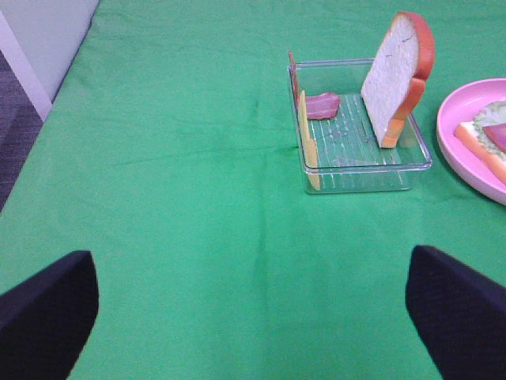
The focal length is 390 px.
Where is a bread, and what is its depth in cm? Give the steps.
Position in the image: (394, 83)
Endpoints: (374, 131), (423, 18)
Apparent size = sqrt((423 - 374)^2 + (131 - 18)^2) = 123 px
Actual size ≈ 13.7 cm
Depth = focal length * actual size / apparent size = 390 * 13.7 / 123 = 43.4 cm
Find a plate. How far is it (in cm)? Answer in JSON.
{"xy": [470, 98], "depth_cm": 51.0}
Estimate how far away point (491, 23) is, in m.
0.658
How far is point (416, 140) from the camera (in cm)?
43.3
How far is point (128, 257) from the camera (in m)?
0.396
